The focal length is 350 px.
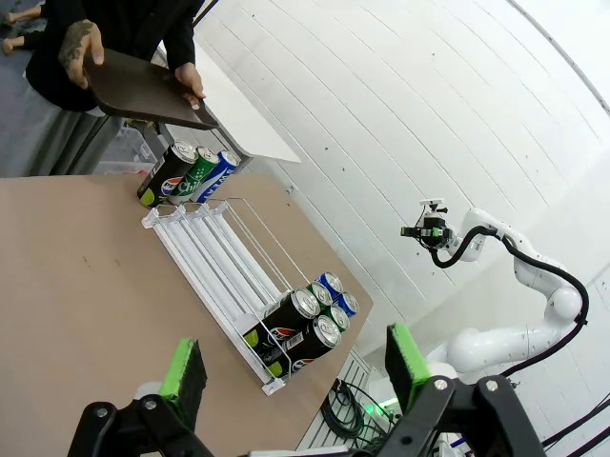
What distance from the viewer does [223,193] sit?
0.883 metres

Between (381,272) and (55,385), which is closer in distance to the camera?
(55,385)

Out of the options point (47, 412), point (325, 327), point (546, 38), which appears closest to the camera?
point (47, 412)

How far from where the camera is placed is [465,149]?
6.195ft

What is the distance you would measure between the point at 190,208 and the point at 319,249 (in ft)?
1.662

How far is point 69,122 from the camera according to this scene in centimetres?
76.9

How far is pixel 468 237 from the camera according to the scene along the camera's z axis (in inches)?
38.07

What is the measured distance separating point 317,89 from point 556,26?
1.774 m

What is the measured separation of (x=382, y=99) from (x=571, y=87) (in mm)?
1301

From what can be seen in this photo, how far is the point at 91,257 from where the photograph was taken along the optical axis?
44.5cm

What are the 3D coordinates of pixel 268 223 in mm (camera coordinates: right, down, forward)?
(-96, -25, 968)

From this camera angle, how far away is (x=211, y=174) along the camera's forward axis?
27.71 inches

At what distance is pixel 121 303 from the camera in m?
0.438

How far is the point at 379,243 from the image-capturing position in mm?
2121

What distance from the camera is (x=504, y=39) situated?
1.707 metres

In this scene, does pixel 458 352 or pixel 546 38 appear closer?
pixel 458 352

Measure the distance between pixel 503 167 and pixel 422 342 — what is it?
3.990 ft

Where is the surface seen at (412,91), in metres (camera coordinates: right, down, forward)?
(0.689, -0.880, 1.969)

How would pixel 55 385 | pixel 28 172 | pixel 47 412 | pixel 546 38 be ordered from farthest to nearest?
1. pixel 546 38
2. pixel 28 172
3. pixel 55 385
4. pixel 47 412

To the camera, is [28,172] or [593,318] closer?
[28,172]

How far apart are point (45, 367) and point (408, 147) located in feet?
6.806

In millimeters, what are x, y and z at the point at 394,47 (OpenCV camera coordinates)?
(598, -1209, 1976)

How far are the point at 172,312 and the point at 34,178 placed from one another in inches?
12.49
